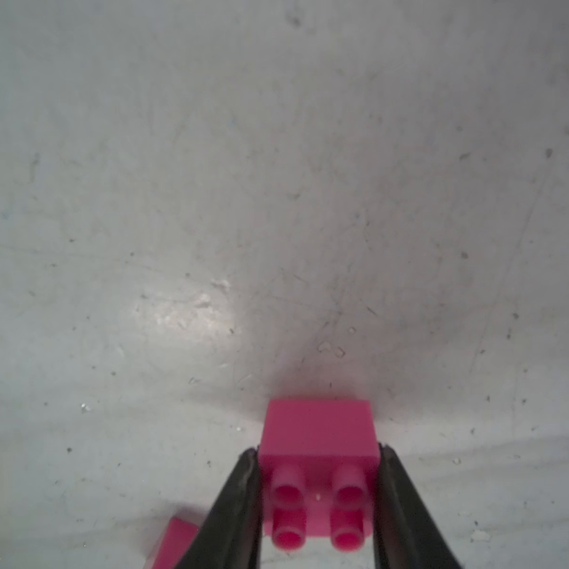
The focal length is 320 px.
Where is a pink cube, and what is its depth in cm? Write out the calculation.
Position in the image: (317, 447)
Edge pixels: (261, 474), (376, 475)
Apparent size = sqrt((376 - 261)^2 + (475 - 474)^2) = 115 px
Physical size ≈ 3.0 cm
Distance = focal length * physical size / apparent size = 320 * 3.0 / 115 = 8.3 cm
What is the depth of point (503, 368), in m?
0.101
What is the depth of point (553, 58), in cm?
7.1
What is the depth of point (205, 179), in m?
0.079
